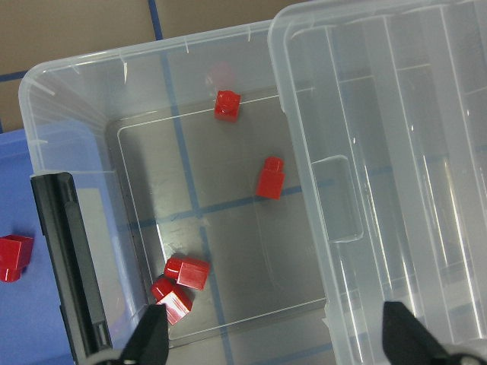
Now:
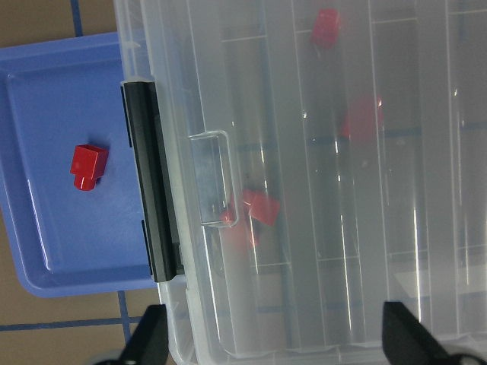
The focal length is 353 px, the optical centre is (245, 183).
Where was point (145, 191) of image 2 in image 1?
[59, 276]
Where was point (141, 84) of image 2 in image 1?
[49, 176]
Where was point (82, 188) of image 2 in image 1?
[7, 280]
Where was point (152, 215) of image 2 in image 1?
[68, 299]
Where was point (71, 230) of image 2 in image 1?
out of view
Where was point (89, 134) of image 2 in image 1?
[13, 224]
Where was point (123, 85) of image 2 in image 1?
[31, 179]
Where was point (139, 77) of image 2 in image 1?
[46, 170]
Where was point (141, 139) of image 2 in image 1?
[52, 227]
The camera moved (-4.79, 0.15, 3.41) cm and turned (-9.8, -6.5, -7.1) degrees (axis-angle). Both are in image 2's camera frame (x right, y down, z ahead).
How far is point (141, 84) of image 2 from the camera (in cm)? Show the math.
Same point in image 1: (49, 176)
Lens distortion: small
Corrected for the turn = (49, 176) rotated by (9.8, 6.5, 7.1) degrees = (101, 96)
Shift in x = 101 − 141 = -40 px
Pixels from centre = 101 − 245 = -144 px
Depth = (focal length × move right − pixels from centre × move ahead) ÷ shift = (353 × (-4.79) − (-144) × 3.41) ÷ (-40) = (-1690.87 − (-491.04)) ÷ (-40) = -1199.83 ÷ (-40) = 30.0 cm
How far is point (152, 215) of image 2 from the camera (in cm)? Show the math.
Same point in image 1: (68, 299)
Lens distortion: small
Corrected for the turn = (68, 299) rotated by (9.8, 6.5, 7.1) degrees = (112, 213)
Shift in x = 112 − 152 = -40 px
Pixels from centre = 112 − 245 = -133 px
Depth = (focal length × move right − pixels from centre × move ahead) ÷ shift = (353 × (-4.79) − (-133) × 3.41) ÷ (-40) = (-1690.87 − (-453.53)) ÷ (-40) = -1237.34 ÷ (-40) = 30.9 cm
